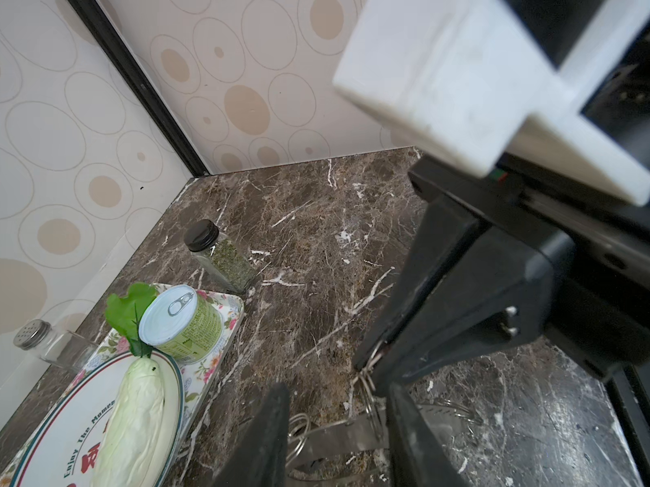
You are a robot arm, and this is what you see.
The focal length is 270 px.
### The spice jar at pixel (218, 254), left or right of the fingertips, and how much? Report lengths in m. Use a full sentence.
The lateral shift required before the jaws line up with the spice jar at pixel (218, 254) is 0.15 metres to the left.

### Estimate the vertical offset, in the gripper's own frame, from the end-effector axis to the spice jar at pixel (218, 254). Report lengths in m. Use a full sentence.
The TCP, moving up or down in the end effector's frame to center on the spice jar at pixel (218, 254), needs to go 0.09 metres down.

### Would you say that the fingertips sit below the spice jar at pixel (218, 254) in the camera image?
Yes.

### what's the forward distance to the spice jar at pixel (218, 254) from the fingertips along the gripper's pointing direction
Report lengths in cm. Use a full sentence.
The fingertips would come level with the spice jar at pixel (218, 254) after a forward move of 25 centimetres.

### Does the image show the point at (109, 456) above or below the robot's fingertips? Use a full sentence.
The point at (109, 456) appears below the robot's fingertips in the image.

